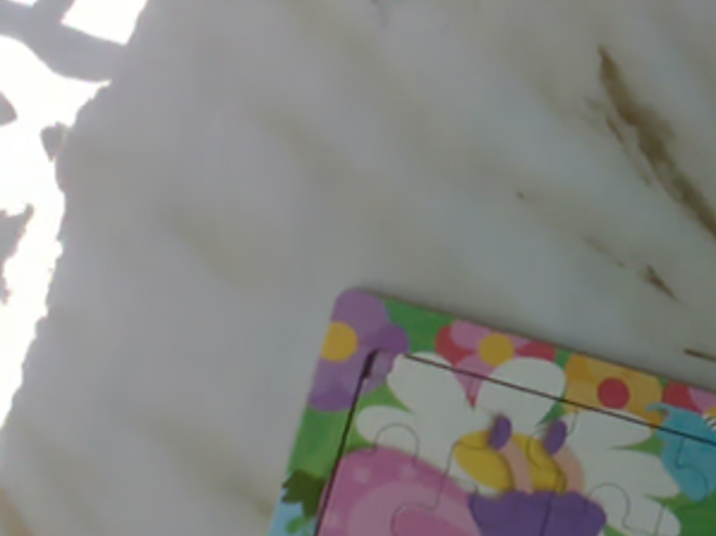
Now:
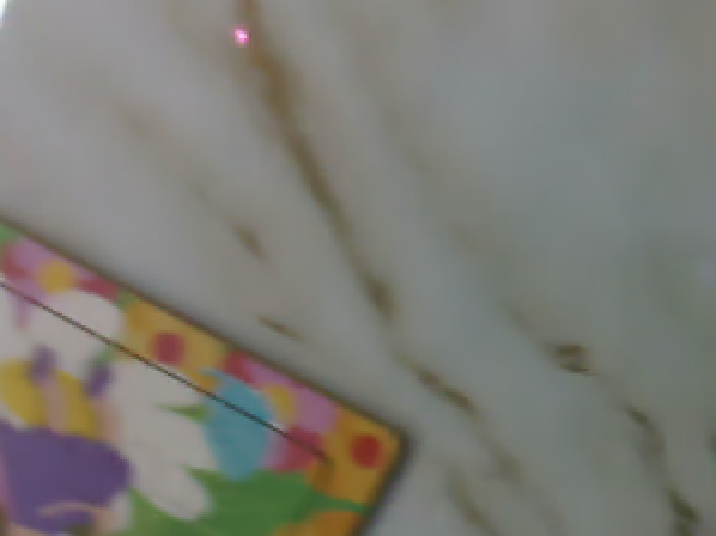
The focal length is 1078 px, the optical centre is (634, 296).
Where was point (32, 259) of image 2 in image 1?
[471, 338]
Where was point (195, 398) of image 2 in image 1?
[646, 433]
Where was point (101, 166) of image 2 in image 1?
[514, 243]
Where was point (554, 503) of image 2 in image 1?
out of view
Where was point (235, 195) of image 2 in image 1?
[641, 243]
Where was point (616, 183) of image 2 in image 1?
out of view
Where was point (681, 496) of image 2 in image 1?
out of view
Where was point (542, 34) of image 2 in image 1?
out of view
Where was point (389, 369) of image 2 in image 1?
out of view
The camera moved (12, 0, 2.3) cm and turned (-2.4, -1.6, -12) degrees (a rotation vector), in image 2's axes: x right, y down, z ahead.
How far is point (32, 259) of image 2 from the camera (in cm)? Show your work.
In image 1: (471, 338)
Lens distortion: small
Without the rotation = (471, 338) rotated by (2.4, 1.6, 12) degrees = (501, 262)
Shift in x = 501 - 32 = 469 px
Pixels from centre = 501 - 634 = -133 px
Depth = (focal length * move right - pixels from centre * move ahead) / shift = (1078 * 12 - (-133) * 2.3) / 469 = (12936 - (-305.9)) / 469 = 13241.9 / 469 = 28.2 cm
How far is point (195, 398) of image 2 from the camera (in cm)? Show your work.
In image 1: (646, 433)
Lens distortion: small
Without the rotation = (646, 433) rotated by (2.4, 1.6, 12) degrees = (652, 390)
Shift in x = 652 - 195 = 457 px
Pixels from centre = 652 - 634 = 18 px
Depth = (focal length * move right - pixels from centre * move ahead) / shift = (1078 * 12 - 18 * 2.3) / 457 = (12936 - 41.4) / 457 = 12894.6 / 457 = 28.2 cm
